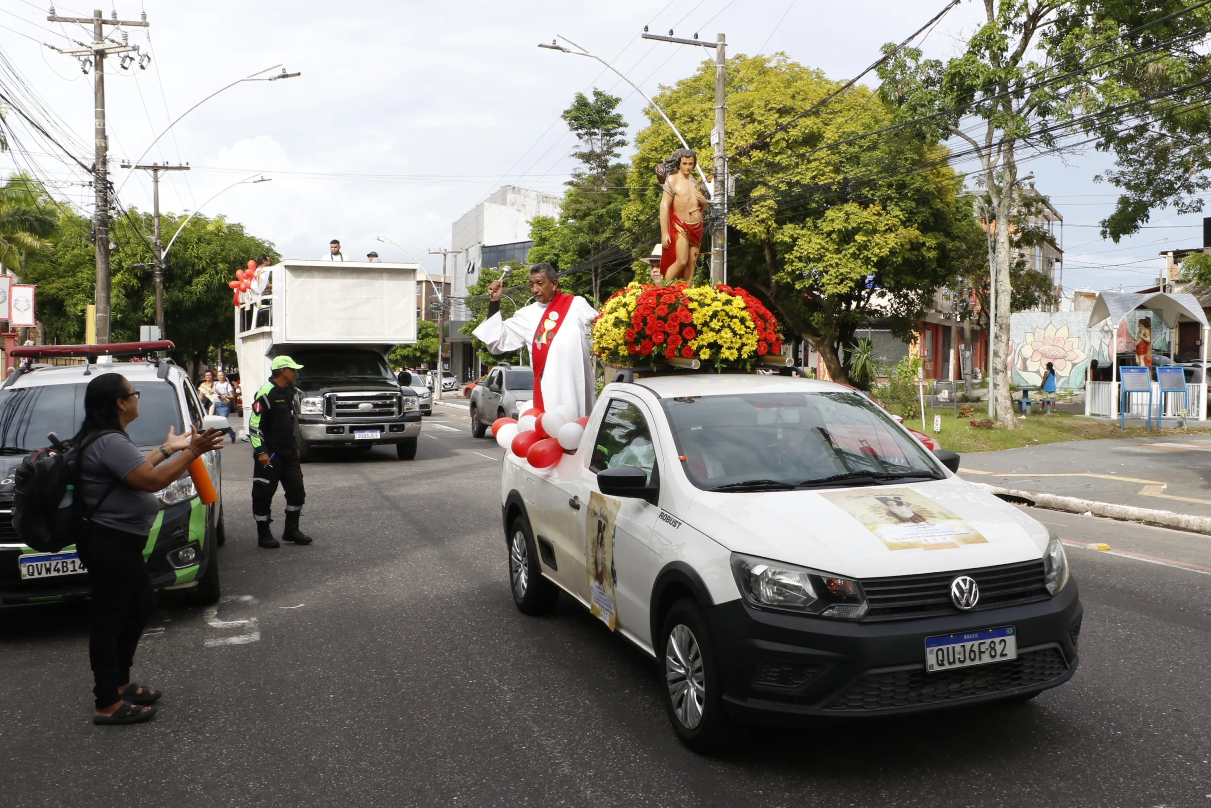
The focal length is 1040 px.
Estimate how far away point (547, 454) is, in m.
6.266
